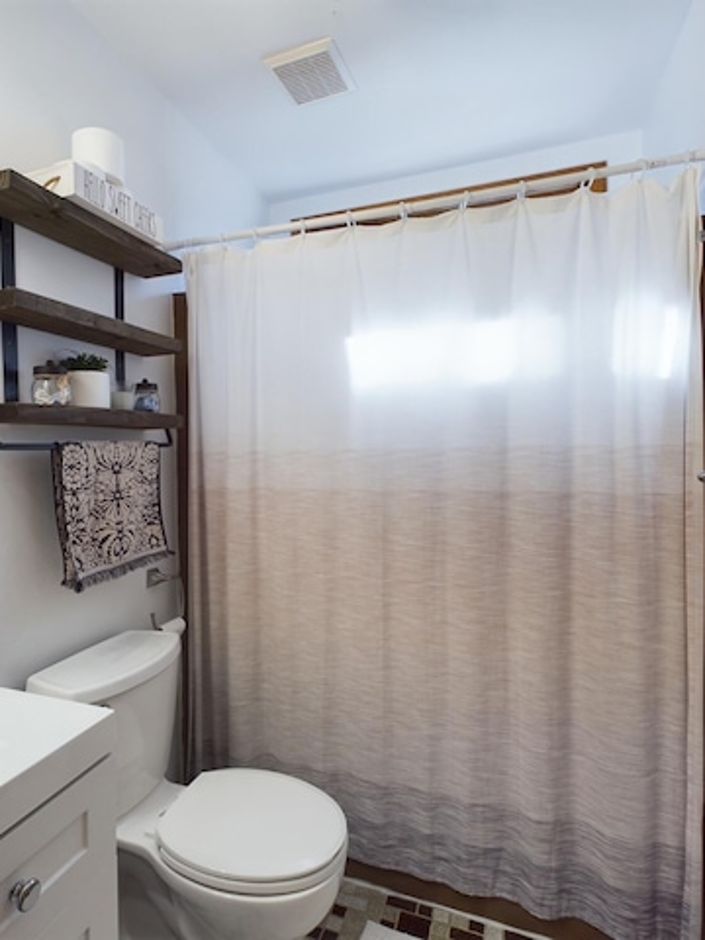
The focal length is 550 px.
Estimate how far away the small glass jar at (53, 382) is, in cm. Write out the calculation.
Edges: (49, 364), (49, 405)
Real span ≈ 10.0 cm
Apparent span = 405 − 364 = 41 px
Depth = focal length × real span ÷ apparent span = 550 × 10.0 ÷ 41 = 134.1 cm
